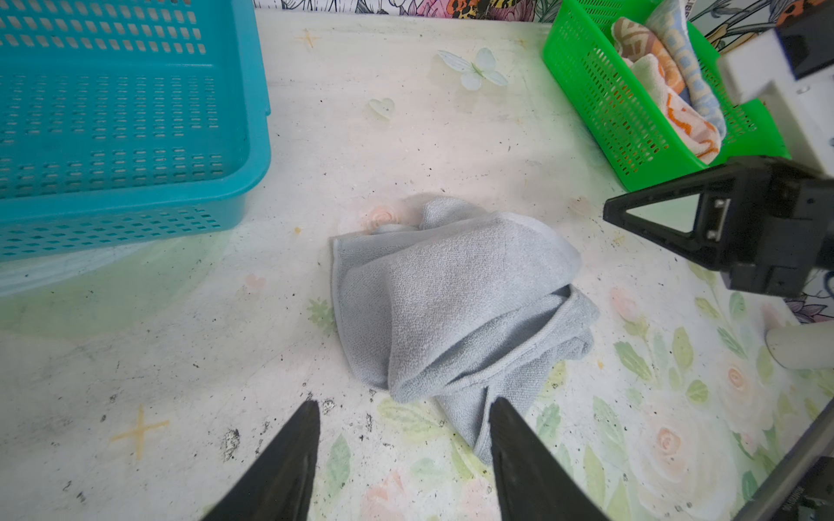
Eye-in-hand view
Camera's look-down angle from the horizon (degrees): 62 deg
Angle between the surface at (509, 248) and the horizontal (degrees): 5 deg
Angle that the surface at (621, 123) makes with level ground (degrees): 75 deg
